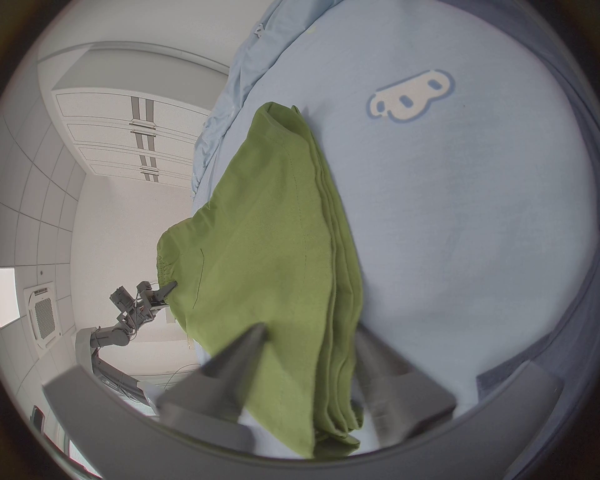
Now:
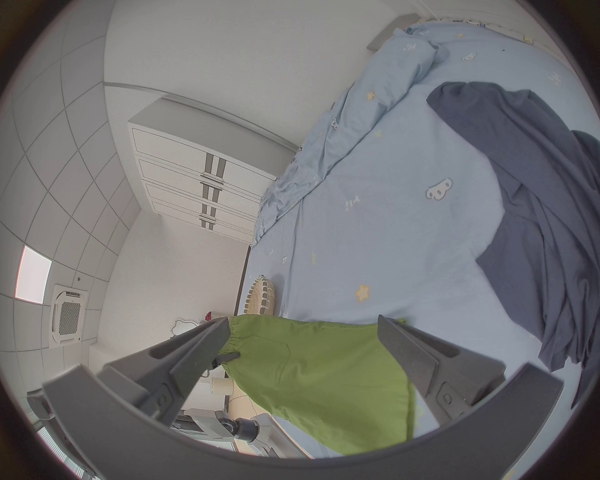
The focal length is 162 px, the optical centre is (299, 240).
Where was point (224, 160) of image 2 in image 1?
[151, 101]
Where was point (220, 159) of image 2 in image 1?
[147, 101]
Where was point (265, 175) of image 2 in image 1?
[199, 111]
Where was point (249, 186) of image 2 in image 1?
[185, 127]
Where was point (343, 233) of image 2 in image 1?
hidden
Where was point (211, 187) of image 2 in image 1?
[144, 135]
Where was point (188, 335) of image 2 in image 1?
on the gripper
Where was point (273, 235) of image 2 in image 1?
[202, 185]
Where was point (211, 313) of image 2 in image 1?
hidden
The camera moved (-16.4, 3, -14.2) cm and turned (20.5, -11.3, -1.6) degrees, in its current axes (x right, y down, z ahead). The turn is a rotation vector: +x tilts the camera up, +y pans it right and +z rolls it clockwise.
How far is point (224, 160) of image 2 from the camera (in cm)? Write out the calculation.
In image 1: (151, 101)
Lens distortion: too large to triangulate
Depth ≈ 123.0 cm
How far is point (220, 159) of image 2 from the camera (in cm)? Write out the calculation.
In image 1: (147, 101)
Lens distortion: too large to triangulate
Depth ≈ 121.8 cm
